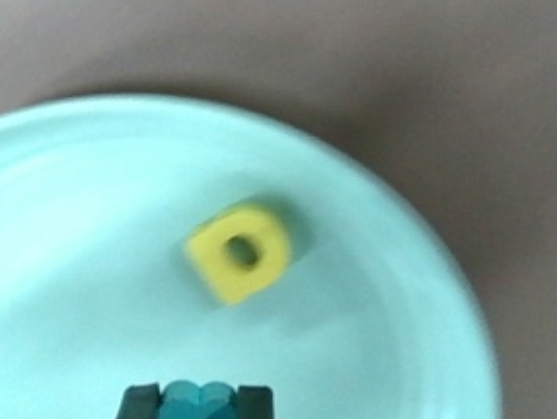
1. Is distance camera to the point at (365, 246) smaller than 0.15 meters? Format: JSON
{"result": false}
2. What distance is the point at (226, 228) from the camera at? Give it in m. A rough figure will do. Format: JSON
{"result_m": 0.20}
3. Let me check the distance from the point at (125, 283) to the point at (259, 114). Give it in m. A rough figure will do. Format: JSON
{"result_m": 0.06}
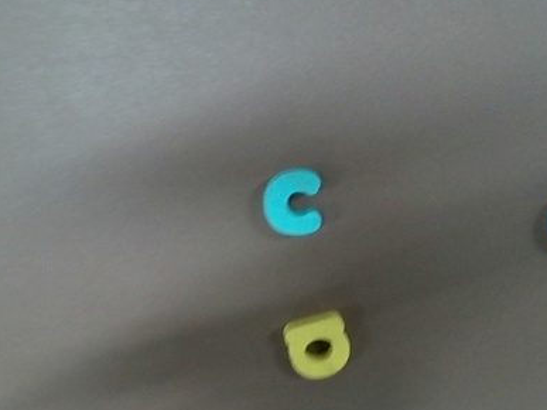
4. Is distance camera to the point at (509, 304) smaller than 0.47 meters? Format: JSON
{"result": true}
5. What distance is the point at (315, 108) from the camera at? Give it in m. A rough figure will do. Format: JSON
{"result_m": 0.21}
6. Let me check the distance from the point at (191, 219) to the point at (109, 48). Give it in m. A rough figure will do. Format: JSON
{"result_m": 0.07}
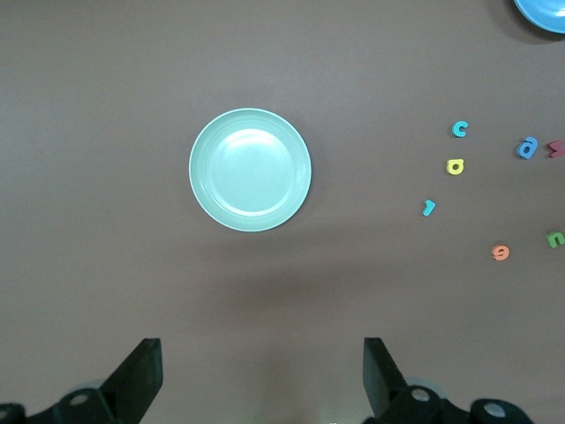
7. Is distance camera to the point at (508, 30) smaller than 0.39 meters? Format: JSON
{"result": false}
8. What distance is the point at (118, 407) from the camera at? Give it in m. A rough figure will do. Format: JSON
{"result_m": 0.11}
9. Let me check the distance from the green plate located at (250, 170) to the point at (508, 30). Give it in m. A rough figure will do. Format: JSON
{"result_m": 0.46}
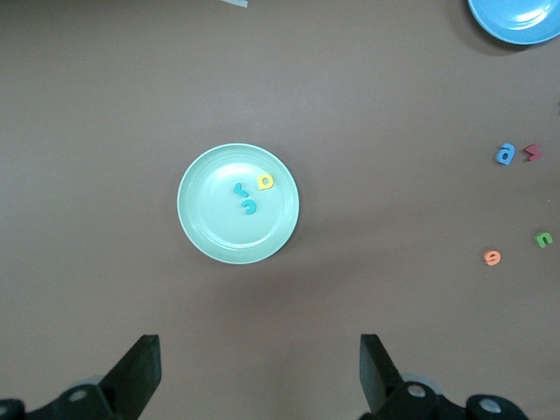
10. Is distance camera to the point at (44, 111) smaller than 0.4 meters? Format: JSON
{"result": false}
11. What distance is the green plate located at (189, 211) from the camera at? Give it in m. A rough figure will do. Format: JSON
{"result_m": 0.56}
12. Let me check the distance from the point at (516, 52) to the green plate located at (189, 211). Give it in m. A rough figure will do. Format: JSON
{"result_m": 0.59}
